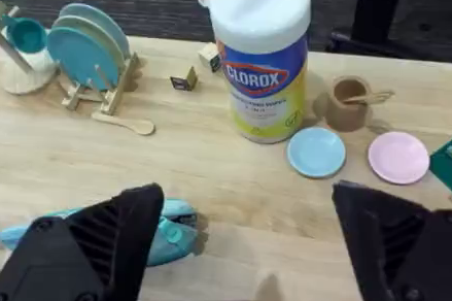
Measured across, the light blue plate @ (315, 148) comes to 7.9 centimeters.
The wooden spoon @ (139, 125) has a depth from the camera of 58.8 centimeters.
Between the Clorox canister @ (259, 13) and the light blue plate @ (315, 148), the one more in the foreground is the Clorox canister.
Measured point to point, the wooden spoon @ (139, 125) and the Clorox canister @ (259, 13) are 29.1 centimeters apart.
